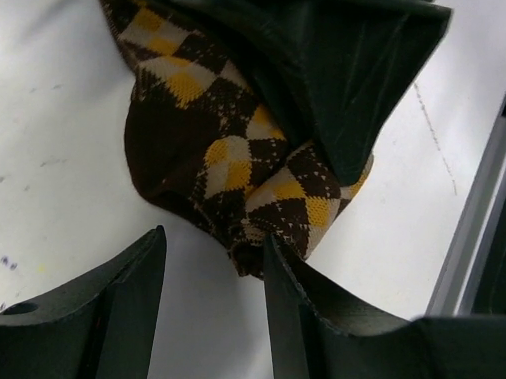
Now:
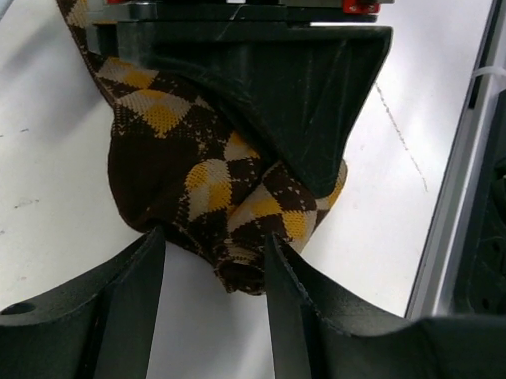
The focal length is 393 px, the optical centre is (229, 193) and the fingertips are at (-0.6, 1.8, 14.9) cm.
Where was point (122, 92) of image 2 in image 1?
[145, 56]
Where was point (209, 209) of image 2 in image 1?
[226, 188]
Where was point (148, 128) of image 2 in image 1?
[170, 96]
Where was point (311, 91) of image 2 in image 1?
[357, 69]
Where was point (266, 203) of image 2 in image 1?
[289, 186]
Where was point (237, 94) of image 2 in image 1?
[293, 55]
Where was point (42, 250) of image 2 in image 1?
[64, 211]
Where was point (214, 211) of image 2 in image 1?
[231, 190]
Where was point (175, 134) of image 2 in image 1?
[197, 105]
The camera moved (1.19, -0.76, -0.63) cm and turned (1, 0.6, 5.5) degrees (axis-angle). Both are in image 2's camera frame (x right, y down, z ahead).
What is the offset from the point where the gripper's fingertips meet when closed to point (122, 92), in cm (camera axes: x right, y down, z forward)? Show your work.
Match in image 1: (145, 56)
Lens distortion: small
Without the rotation = (145, 56) rotated by (-1, -0.6, -5.5) degrees = (129, 72)
Shift in y = 72 - 92 = -20 px
Pixels from centre = 72 - 193 = -121 px
Depth = (focal length × move down - pixels from centre × move ahead) / shift = (393 × (-0.76) - (-121) × (-0.63)) / (-20) = (-298.68 - 76.23) / (-20) = -374.91 / (-20) = 18.7 cm
Right of the camera = (x - centre x) × depth / focal length = (122 - 229) × 18.7 / 393 = -5.1 cm
Down from the camera = (y - centre y) × depth / focal length = (92 - 193) × 18.7 / 393 = -4.8 cm
From the fingertips = (right, down, depth) - fingertips = (-5.1, -4.8, 18.7) - (-0.6, 1.8, 14.9) = (-4.5, -6.6, 3.8) cm
Between the fingers? no
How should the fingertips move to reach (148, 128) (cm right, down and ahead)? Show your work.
Match in image 1: (170, 96)
Lens distortion: small
Without the rotation = (170, 96) rotated by (-1, -0.6, -5.5) degrees = (157, 109)
Shift in y = 109 - 128 = -19 px
Pixels from centre = 109 - 193 = -84 px
Depth = (focal length × move down - pixels from centre × move ahead) / shift = (393 × (-0.76) - (-84) × (-0.63)) / (-19) = (-298.68 - 52.92) / (-19) = -351.6 / (-19) = 18.5 cm
Right of the camera = (x - centre x) × depth / focal length = (148 - 229) × 18.5 / 393 = -3.8 cm
Down from the camera = (y - centre y) × depth / focal length = (128 - 193) × 18.5 / 393 = -3.1 cm
From the fingertips = (right, down, depth) - fingertips = (-3.8, -3.1, 18.5) - (-0.6, 1.8, 14.9) = (-3.2, -4.9, 3.6) cm
Between the fingers? no
